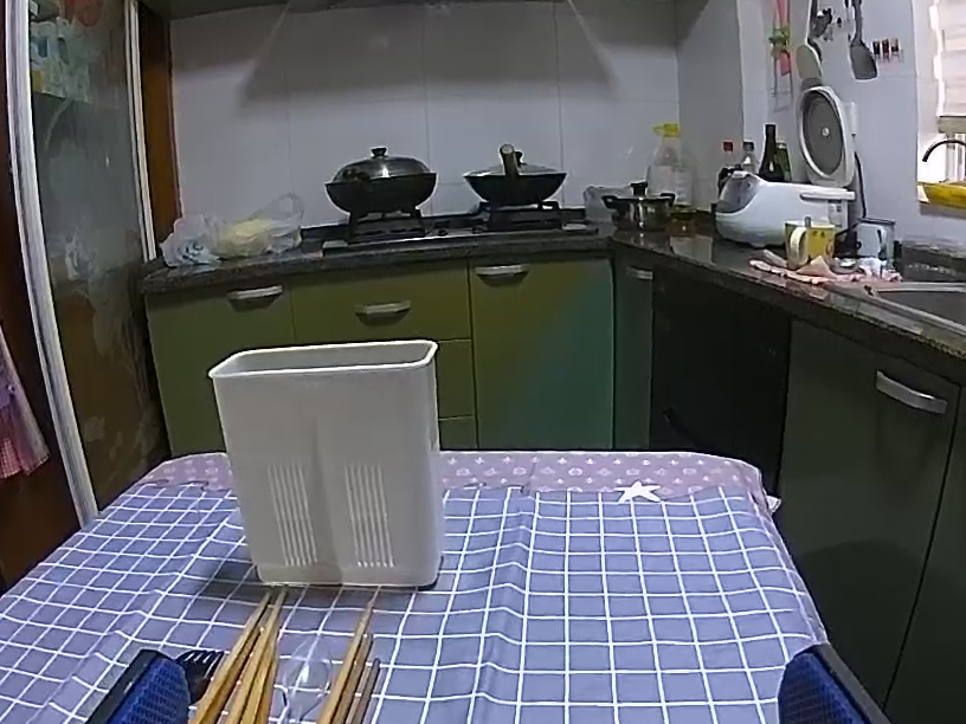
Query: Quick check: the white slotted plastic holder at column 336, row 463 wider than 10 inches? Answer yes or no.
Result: no
